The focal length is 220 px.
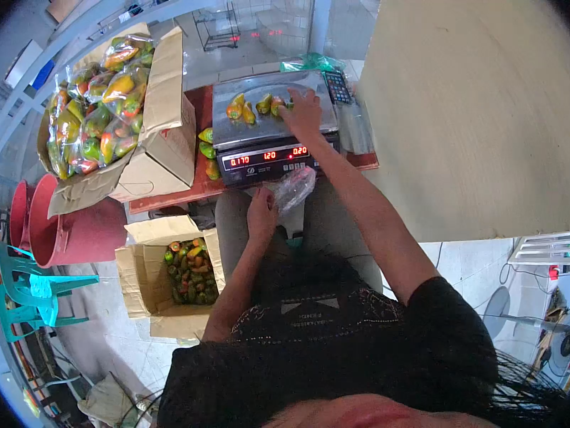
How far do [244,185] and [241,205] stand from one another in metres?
0.059

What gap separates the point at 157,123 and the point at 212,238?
1.453 feet

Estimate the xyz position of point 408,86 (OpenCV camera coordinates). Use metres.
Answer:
(0.276, -0.280, 0.368)

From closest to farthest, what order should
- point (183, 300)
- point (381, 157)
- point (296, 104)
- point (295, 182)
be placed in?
1. point (296, 104)
2. point (295, 182)
3. point (381, 157)
4. point (183, 300)

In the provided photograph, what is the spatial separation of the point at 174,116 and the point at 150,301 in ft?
2.356

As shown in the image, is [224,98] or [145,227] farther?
[145,227]

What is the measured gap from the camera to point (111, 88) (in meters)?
0.266

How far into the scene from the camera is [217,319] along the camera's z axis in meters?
0.365

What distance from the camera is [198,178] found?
0.628m

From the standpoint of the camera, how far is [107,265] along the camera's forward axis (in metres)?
1.032

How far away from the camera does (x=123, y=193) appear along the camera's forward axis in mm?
520

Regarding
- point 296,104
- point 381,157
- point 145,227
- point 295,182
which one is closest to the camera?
point 296,104

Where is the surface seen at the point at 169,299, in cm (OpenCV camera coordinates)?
(-53.3, 39.9, 85.6)

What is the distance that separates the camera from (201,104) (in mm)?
684

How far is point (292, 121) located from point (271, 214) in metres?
0.221

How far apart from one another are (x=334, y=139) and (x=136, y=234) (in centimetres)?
76.4

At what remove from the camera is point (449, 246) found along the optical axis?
38.87 inches

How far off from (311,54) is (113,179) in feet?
2.375

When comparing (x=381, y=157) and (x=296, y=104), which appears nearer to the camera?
(x=296, y=104)

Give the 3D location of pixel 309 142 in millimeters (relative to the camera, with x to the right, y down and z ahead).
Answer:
(51, -147, 432)

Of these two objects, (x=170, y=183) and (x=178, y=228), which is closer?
(x=170, y=183)

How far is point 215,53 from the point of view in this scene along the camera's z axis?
278.1cm

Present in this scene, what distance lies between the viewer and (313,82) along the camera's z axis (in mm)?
566
